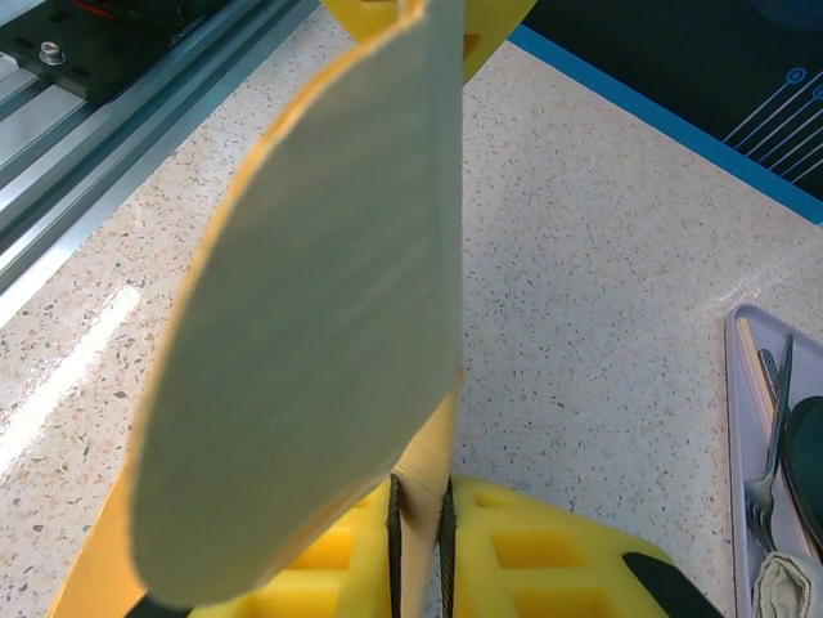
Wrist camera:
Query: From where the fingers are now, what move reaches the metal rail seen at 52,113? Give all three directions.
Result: 22.0 cm to the left; 4.8 cm up; 25.2 cm forward
